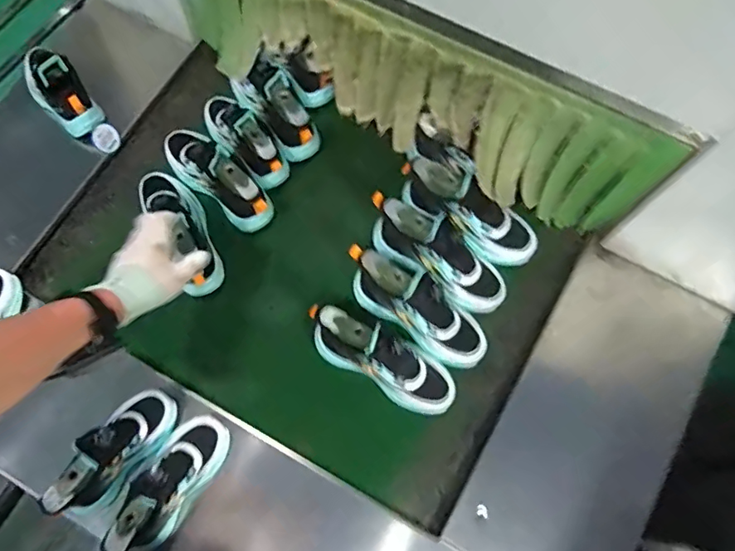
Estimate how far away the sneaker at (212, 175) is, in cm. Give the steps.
Edge pixels: (166, 135), (270, 223)
True span parallel to the image plane ≈ 22.6 cm
Span in the image = √((270 - 166)² + (223 - 135)²) = 136 px
Focal length ≈ 510 px
Depth = focal length × true span / span in the image = 510 × 22.6 / 136 = 84.8 cm
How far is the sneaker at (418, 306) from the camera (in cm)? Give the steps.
Edge pixels: (348, 251), (487, 350)
True span parallel to the image plane ≈ 25.8 cm
Span in the image = √((487 - 348)² + (350 - 251)²) = 171 px
Depth = focal length × true span / span in the image = 510 × 25.8 / 171 = 76.9 cm
